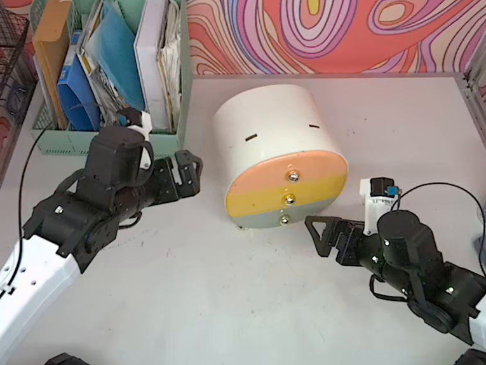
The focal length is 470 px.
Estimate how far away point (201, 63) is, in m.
1.244
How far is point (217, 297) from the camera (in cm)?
87.3
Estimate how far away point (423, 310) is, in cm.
60.4
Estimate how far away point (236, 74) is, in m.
1.258
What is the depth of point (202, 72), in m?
1.255
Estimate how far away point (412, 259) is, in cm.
61.6
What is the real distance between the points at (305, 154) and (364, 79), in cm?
57.0
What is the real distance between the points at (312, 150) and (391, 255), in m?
0.219
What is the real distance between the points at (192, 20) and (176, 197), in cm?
58.5
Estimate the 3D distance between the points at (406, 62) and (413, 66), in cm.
2.3
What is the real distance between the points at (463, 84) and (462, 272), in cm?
75.8
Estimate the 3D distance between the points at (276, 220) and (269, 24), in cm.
49.4
